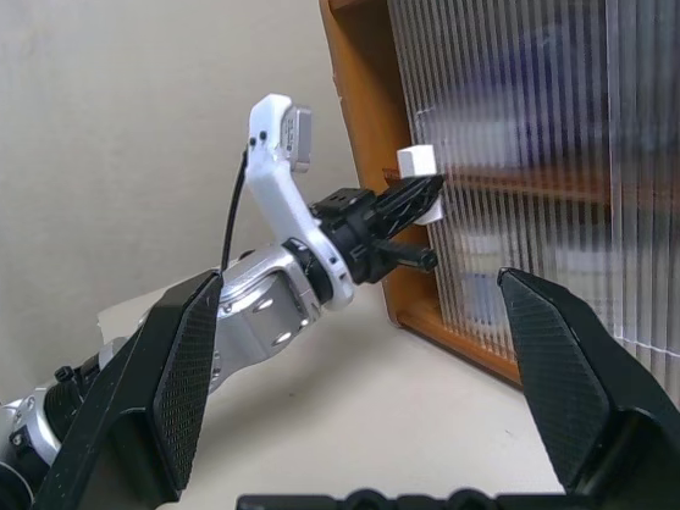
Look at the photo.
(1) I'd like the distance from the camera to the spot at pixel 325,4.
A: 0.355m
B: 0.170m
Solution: A: 0.355m
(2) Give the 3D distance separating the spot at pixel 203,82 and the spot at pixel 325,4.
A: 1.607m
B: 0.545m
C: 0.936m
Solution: B: 0.545m
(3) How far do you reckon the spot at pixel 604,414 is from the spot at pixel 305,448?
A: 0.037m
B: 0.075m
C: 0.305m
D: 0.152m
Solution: C: 0.305m
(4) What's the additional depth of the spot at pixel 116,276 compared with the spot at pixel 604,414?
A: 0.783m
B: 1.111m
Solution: A: 0.783m
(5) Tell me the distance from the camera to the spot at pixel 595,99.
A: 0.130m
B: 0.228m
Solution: B: 0.228m
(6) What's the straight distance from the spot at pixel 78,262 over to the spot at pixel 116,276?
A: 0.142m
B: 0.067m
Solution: B: 0.067m
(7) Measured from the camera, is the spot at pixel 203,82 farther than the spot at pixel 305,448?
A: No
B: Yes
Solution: B: Yes
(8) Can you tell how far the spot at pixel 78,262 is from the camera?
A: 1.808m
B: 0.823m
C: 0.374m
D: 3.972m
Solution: B: 0.823m
